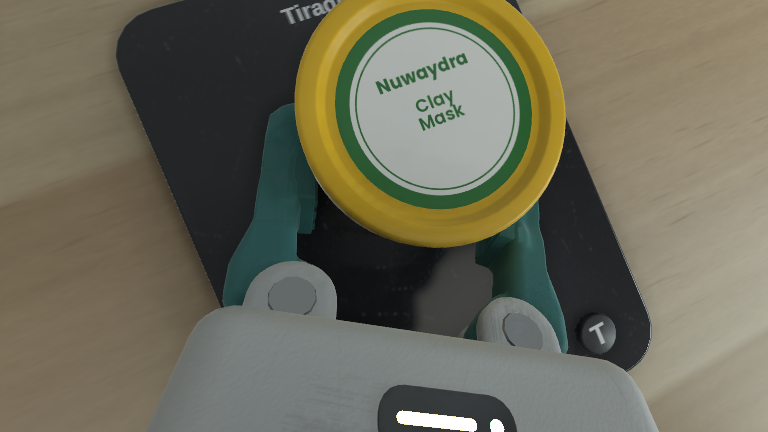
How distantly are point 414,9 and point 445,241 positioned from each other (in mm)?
59

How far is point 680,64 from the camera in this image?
0.603 feet

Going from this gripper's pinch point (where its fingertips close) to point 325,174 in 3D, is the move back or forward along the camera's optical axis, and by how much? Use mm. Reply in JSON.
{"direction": "back", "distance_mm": 45}

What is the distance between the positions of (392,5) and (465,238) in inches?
2.40

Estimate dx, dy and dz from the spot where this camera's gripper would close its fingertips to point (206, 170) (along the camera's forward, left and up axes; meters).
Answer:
(0.007, 0.076, -0.005)

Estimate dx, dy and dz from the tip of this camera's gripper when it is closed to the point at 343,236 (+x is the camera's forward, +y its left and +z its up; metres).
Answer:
(0.013, 0.024, -0.031)

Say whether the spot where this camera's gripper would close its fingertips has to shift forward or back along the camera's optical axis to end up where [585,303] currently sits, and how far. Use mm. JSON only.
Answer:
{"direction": "forward", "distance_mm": 27}

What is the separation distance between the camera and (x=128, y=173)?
0.140 metres

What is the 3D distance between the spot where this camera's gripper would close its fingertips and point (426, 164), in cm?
4.1

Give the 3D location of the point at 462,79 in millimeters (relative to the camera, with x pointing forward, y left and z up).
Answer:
(84, -20, 35)

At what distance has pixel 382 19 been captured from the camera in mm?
82

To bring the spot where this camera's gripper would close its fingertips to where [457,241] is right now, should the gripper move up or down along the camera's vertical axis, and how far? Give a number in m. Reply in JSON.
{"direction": "down", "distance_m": 0.028}

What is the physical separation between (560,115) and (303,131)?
0.066 m

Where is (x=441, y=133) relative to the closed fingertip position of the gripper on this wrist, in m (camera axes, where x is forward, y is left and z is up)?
(-0.039, -0.007, -0.002)

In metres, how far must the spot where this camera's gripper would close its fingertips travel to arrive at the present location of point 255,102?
0.064

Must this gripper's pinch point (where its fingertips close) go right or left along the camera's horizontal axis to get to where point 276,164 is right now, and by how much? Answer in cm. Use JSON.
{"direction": "left", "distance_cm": 3.8}

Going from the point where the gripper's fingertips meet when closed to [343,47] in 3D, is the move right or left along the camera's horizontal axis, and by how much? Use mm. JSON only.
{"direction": "left", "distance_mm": 17}

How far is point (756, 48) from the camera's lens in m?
0.192

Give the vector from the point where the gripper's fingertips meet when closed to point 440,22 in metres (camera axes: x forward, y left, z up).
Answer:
(-0.037, -0.007, 0.027)

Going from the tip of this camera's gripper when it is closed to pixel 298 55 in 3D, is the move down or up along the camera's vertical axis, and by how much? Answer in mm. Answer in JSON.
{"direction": "up", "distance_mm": 44}
